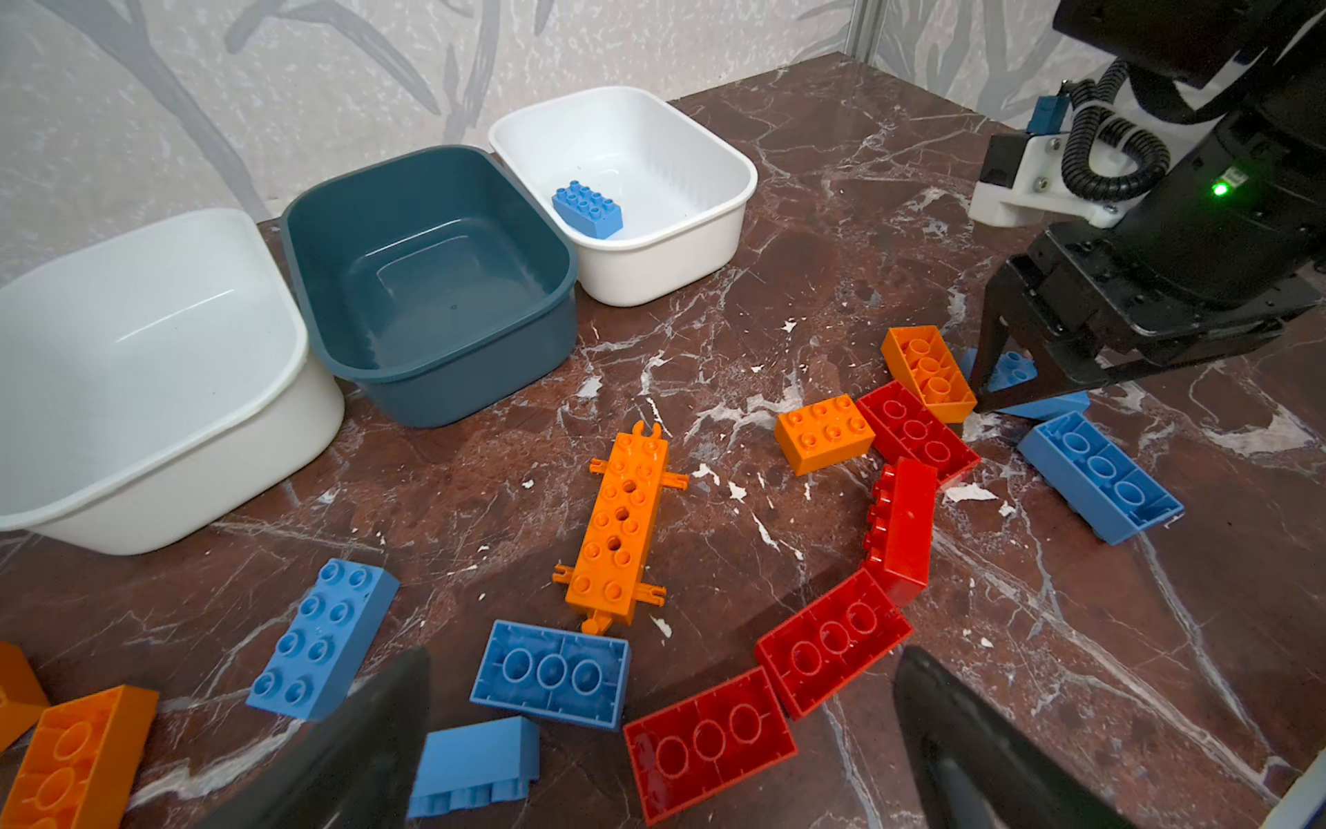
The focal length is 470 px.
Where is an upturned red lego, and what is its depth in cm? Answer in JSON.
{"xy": [710, 740], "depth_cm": 19.0}
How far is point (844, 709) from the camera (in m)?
0.210
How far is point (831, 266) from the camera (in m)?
0.394
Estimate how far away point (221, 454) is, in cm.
24.9
